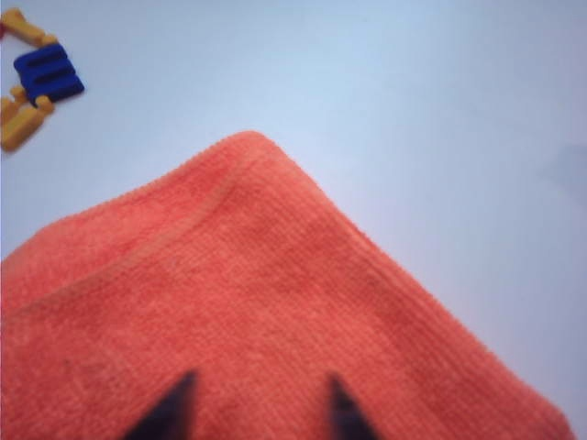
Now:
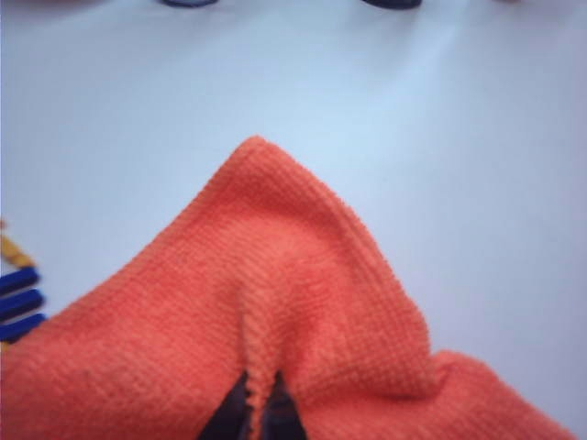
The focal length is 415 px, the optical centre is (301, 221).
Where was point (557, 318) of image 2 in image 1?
[569, 64]
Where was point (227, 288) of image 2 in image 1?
moved
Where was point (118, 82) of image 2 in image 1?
out of view
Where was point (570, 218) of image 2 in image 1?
out of view
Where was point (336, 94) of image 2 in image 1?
out of view
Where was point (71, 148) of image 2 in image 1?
out of view
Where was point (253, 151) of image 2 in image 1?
moved
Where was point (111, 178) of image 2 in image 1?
out of view
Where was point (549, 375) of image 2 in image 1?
[560, 104]
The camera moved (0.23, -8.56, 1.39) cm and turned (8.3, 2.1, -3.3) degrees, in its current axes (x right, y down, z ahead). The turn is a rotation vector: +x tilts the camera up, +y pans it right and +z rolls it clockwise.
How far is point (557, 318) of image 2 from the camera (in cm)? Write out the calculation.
Match in image 1: (569, 64)
Lens distortion: small
Corrected for the turn = (569, 64) rotated by (-8.3, -2.1, 3.3) degrees = (544, 146)
Parallax in y = 146 − 318 = -172 px
Pixels from centre = 146 − 221 = -75 px
Depth = (focal length × move down − pixels from centre × move ahead) ÷ parallax = (415 × (-8.56) − (-75) × 1.39) ÷ (-172) = (-3552.4 − (-104.25)) ÷ (-172) = -3448.15 ÷ (-172) = 20.0 cm
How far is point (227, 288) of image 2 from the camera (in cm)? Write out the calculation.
Match in image 1: it moved, so can't triangulate
Depth ≈ 12.1 cm
